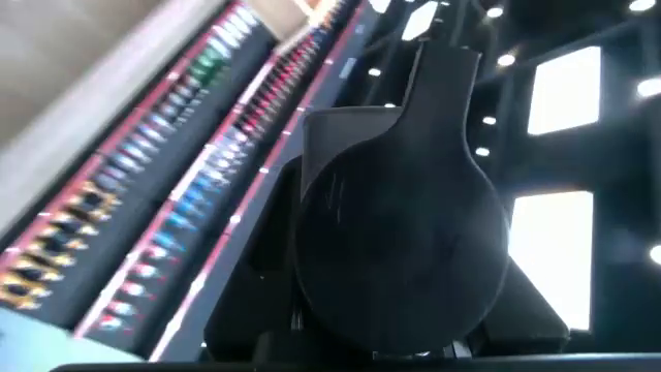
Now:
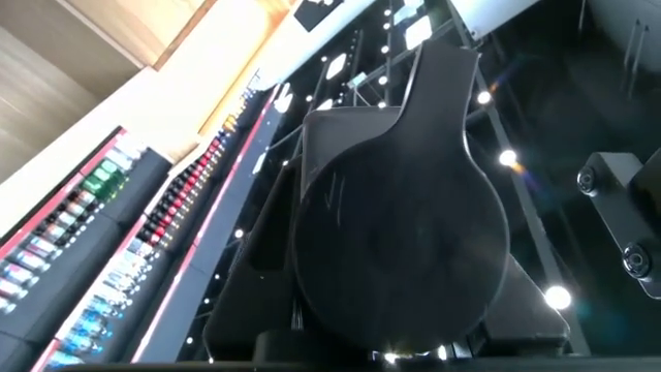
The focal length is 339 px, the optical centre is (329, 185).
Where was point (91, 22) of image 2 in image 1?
out of view
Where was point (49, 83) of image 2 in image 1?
out of view
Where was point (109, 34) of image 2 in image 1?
out of view
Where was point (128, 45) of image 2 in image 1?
out of view
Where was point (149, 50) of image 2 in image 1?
out of view
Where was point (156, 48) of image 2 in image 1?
out of view
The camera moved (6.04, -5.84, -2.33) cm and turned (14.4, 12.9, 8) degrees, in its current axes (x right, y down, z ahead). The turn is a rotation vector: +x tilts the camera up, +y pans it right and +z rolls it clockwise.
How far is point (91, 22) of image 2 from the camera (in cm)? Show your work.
In image 1: out of view, so can't triangulate
Estimated depth: about 63.1 cm
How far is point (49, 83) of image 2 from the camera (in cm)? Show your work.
In image 1: out of view, so can't triangulate
Estimated depth: about 70.1 cm
